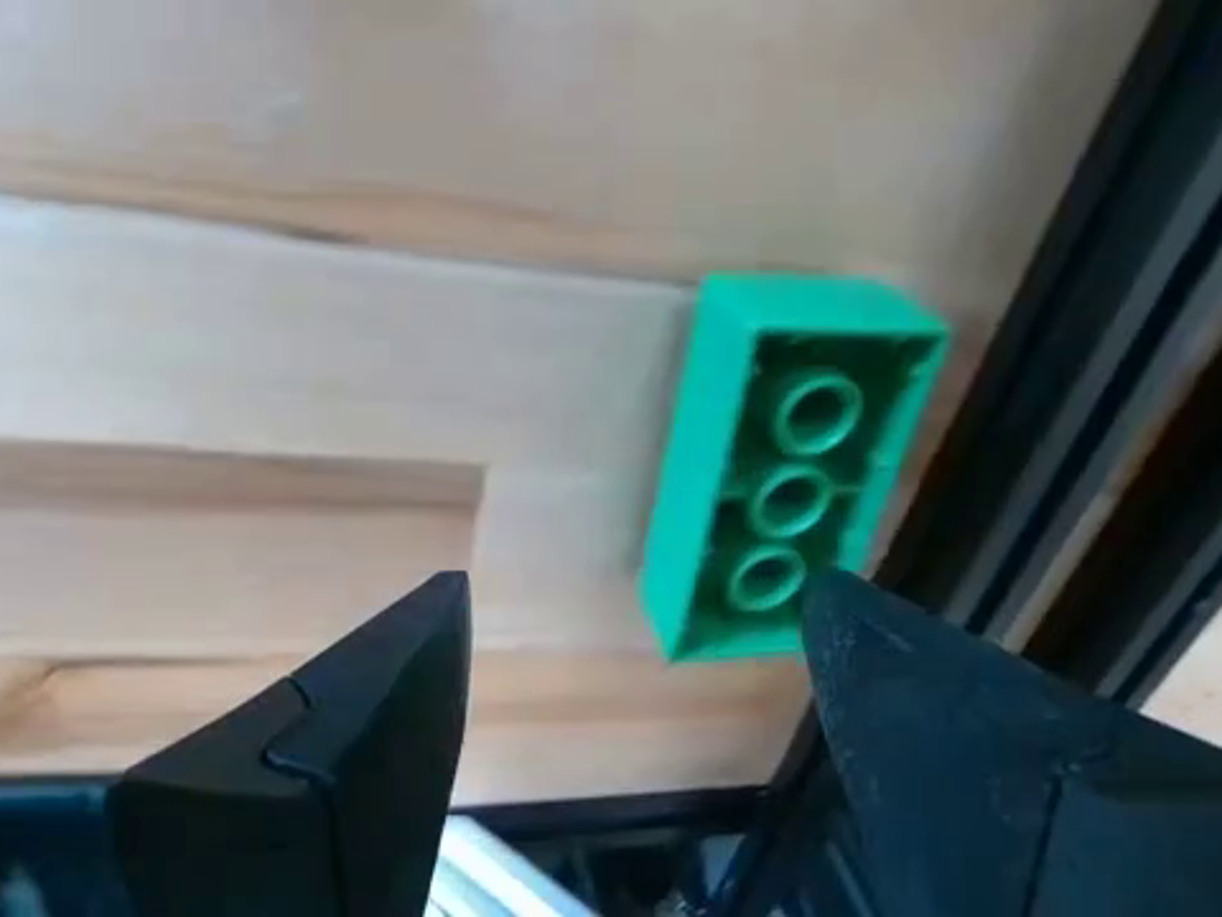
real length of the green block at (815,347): 6.5 cm.
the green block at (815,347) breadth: 3.7 cm.
